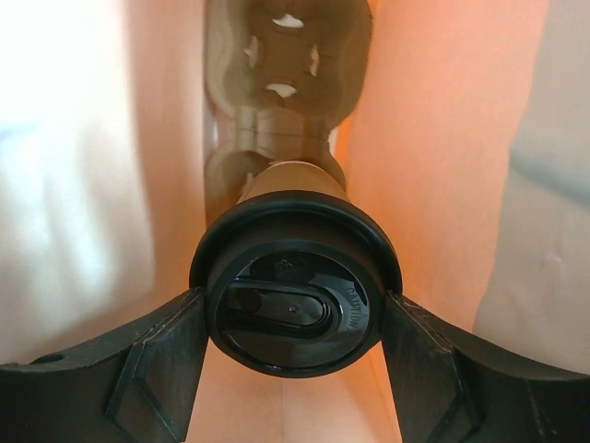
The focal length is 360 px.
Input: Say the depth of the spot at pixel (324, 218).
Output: 14 cm
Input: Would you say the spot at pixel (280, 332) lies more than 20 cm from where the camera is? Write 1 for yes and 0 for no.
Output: 0
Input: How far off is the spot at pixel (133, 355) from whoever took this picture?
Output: 7 cm
